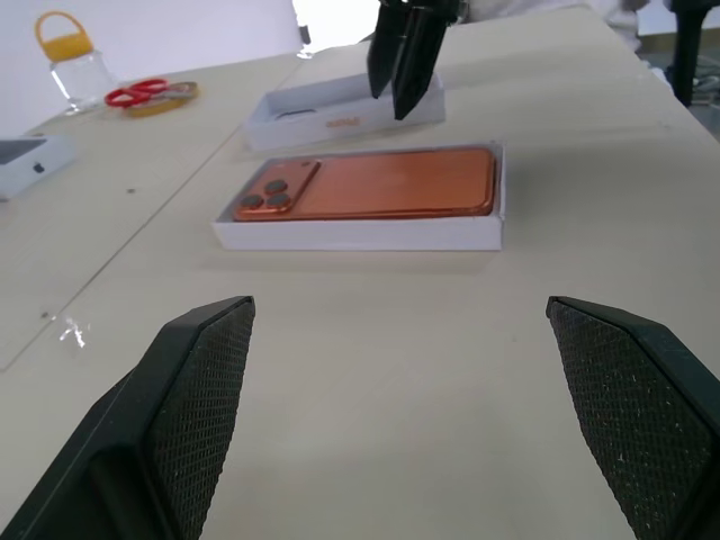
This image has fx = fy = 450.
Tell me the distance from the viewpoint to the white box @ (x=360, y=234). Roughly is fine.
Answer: That's 25 centimeters.
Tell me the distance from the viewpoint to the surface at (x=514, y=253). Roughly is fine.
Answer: That's 22 centimeters.
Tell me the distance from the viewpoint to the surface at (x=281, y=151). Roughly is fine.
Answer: That's 39 centimeters.
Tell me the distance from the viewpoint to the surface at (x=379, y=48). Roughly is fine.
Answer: That's 34 centimeters.
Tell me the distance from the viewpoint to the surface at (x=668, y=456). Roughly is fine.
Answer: That's 6 centimeters.
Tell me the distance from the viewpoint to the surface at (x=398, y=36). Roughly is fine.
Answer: That's 33 centimeters.
